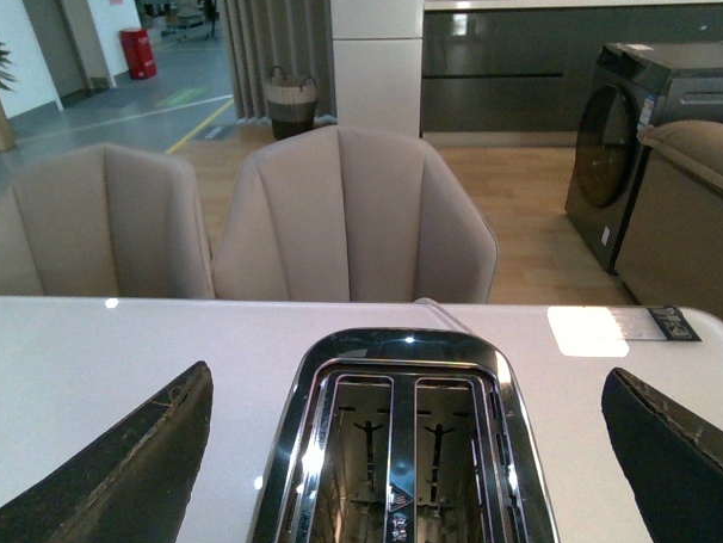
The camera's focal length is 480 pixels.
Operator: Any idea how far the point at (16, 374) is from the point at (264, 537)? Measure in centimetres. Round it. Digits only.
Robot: 56
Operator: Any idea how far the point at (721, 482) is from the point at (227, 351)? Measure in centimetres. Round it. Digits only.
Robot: 62
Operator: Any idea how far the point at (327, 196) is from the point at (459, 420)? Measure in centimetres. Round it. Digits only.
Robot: 61
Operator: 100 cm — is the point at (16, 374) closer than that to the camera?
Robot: Yes.
